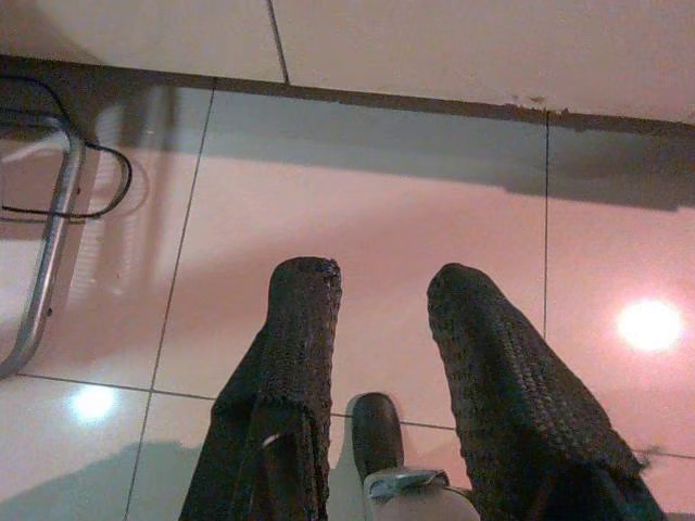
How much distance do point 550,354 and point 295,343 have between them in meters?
0.040

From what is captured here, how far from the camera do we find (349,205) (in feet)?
2.330

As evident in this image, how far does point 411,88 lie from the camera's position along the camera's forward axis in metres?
0.633

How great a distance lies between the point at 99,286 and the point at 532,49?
698mm

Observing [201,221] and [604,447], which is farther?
[201,221]

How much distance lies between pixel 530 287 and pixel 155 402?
587 mm

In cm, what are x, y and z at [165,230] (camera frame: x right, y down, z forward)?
(-29.6, -4.7, 70.1)

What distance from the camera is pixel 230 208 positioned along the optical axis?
71.0 cm

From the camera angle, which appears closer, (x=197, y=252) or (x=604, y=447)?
(x=604, y=447)

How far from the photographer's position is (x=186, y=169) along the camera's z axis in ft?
2.374

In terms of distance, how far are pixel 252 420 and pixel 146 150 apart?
77.4 centimetres

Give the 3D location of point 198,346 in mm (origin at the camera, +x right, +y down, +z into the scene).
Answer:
(-230, 130, 660)

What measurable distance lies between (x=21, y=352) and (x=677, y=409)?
0.957 m

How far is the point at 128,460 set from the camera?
622 mm

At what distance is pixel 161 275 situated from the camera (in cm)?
68.5

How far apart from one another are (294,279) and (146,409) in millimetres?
654

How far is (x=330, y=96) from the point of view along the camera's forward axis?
754 mm

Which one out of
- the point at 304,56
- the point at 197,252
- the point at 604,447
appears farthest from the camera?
the point at 197,252

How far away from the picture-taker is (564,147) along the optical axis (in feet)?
2.395

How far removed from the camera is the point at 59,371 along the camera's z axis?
0.648m

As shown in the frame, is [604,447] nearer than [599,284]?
Yes

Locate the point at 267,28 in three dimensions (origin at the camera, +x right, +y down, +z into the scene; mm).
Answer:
(-108, -298, 564)

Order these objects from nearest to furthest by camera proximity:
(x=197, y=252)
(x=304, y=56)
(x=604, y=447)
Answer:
(x=604, y=447) < (x=304, y=56) < (x=197, y=252)
